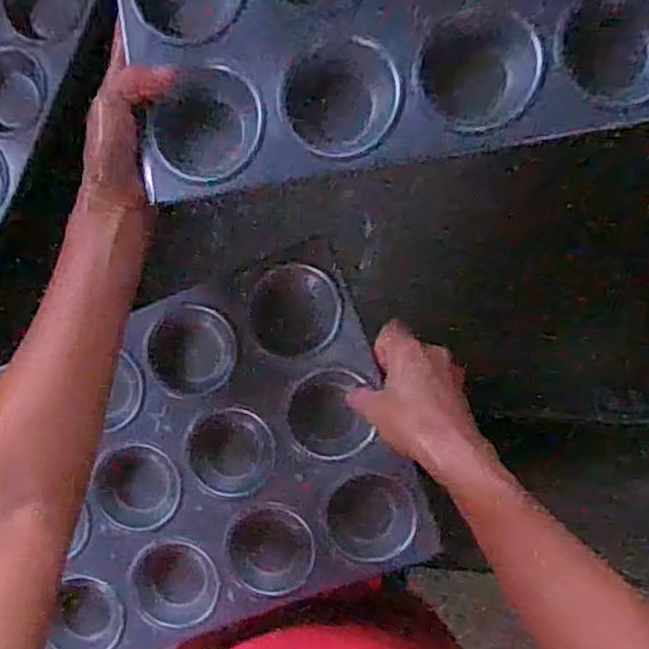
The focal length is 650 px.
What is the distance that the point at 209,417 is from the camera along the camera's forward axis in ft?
1.68

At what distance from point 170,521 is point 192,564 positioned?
0.04 metres

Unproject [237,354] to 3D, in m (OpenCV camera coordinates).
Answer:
(-0.071, 0.026, 0.520)

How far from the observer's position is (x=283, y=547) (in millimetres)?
496

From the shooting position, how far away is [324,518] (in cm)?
50.4

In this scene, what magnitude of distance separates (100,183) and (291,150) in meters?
0.12

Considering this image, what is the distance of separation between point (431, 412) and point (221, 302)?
0.18m

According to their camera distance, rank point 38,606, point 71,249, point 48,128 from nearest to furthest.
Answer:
point 38,606
point 71,249
point 48,128

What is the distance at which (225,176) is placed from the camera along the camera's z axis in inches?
17.37

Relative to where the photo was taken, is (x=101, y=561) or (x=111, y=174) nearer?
(x=111, y=174)

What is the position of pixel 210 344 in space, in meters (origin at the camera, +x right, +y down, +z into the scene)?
(-0.092, 0.018, 0.519)

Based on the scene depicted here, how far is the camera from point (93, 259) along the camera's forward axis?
410 mm

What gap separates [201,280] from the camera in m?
0.52

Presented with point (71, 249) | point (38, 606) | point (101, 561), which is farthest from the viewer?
point (101, 561)

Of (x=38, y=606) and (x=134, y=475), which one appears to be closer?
(x=38, y=606)

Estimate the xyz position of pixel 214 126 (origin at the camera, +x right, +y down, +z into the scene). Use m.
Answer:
(-0.074, -0.122, 0.439)

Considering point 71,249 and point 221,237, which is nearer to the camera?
point 71,249

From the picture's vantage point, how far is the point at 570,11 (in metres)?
0.46

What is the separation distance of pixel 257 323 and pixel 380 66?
18.9 cm

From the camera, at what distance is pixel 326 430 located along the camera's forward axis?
1.685 feet

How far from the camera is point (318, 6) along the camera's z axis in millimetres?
450

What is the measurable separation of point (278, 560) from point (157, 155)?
30.8 cm

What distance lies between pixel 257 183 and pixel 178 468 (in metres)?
0.22
